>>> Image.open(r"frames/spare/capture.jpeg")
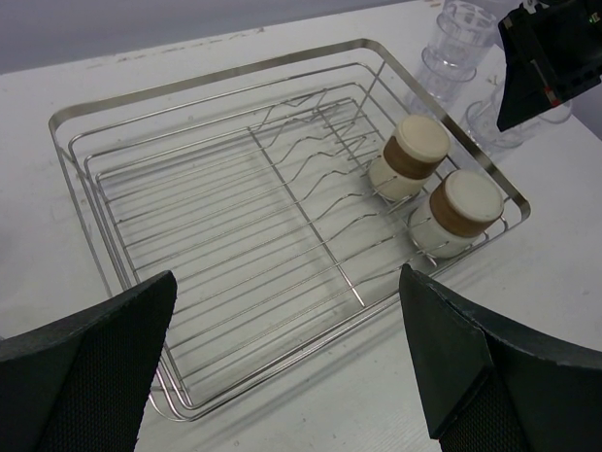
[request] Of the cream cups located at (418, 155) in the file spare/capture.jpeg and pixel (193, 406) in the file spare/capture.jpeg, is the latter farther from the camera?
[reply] no
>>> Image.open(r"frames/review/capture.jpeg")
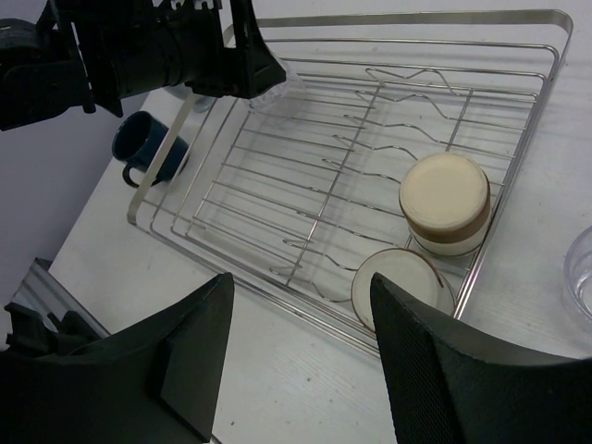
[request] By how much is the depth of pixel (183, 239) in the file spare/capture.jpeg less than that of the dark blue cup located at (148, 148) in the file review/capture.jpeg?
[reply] 11.8 centimetres
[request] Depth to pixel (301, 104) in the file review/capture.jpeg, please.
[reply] 53.0 centimetres
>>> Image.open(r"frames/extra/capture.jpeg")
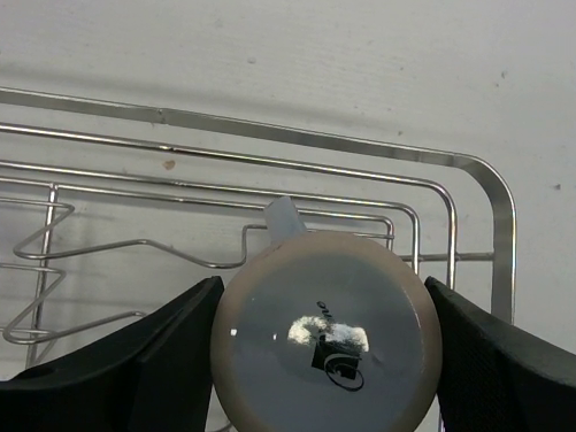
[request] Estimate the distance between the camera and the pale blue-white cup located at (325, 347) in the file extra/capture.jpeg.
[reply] 11.2 centimetres
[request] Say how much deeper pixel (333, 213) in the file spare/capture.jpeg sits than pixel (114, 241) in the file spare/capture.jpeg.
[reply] 6.4 centimetres
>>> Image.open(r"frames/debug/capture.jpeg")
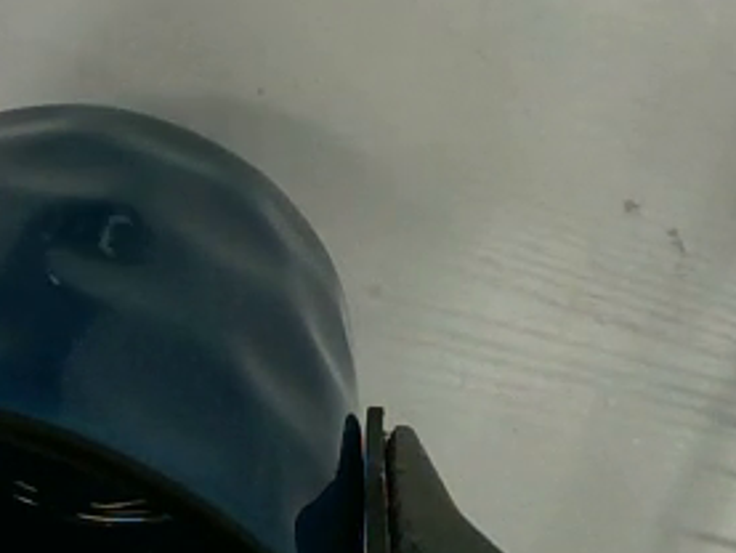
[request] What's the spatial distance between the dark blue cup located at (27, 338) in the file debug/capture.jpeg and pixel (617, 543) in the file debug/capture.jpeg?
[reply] 17.1 centimetres
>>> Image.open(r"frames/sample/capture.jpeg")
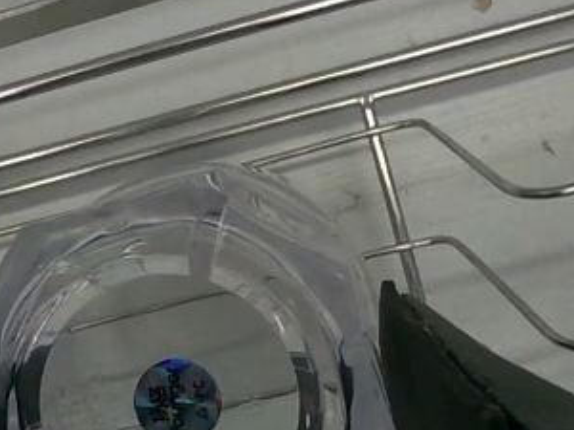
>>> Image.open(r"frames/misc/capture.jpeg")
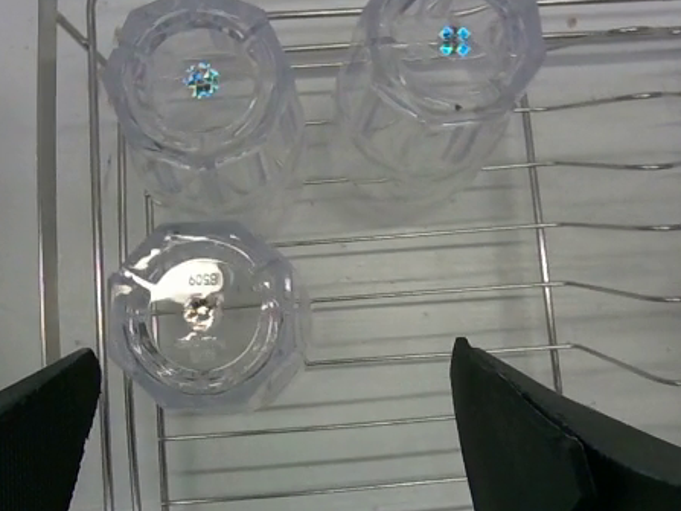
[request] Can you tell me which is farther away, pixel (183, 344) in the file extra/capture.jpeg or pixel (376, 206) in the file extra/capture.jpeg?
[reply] pixel (376, 206) in the file extra/capture.jpeg
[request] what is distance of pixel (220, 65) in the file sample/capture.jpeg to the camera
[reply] 22.2 centimetres
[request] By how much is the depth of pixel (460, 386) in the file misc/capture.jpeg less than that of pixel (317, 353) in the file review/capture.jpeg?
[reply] 25.2 centimetres
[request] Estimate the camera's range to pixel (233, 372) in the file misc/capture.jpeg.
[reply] 19.6 centimetres
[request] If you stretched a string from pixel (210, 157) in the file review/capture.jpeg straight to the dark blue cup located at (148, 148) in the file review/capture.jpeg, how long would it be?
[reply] 9.3 centimetres
